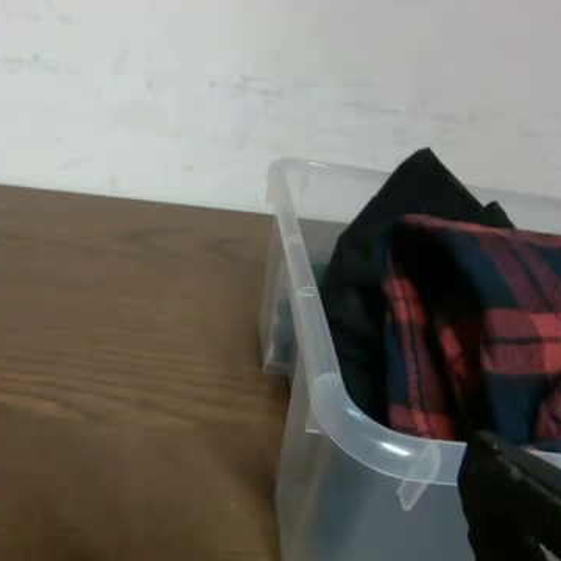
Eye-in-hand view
Query: How much should the hand move in the plane at right angles to the fingers to point right at the container @ (366,491)?
[A] 2 inches right, then 3 inches up [B] 2 inches right, then 3 inches down [C] 2 inches left, then 3 inches up [D] 2 inches left, then 3 inches down
Result: B
Query: From the wrist camera, does the plaid shirt @ (546,324) show up left or right of the gripper?
[A] left [B] right
Result: B
